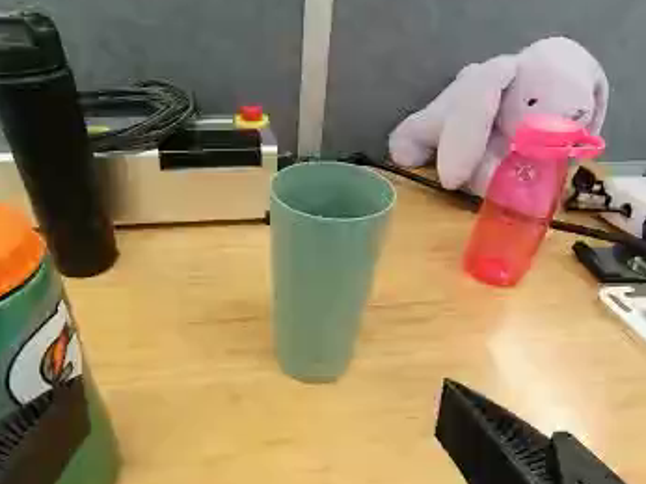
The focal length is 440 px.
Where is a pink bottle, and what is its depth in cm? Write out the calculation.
Position in the image: (520, 205)
Endpoints: (475, 277), (569, 119)
Size in the image = √((569 − 475)² + (277 − 119)²) = 184 px
Physical size ≈ 17.8 cm
Distance from the camera = focal length × physical size ÷ size in the image = 440 × 17.8 ÷ 184 = 42.6 cm
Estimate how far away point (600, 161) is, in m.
0.872
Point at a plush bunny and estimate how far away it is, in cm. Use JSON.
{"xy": [509, 107], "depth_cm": 53.5}
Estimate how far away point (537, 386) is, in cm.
38.9
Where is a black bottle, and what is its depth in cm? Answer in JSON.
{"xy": [49, 140], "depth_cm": 41.4}
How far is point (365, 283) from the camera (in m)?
0.330
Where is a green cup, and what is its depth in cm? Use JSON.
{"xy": [326, 280], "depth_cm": 31.2}
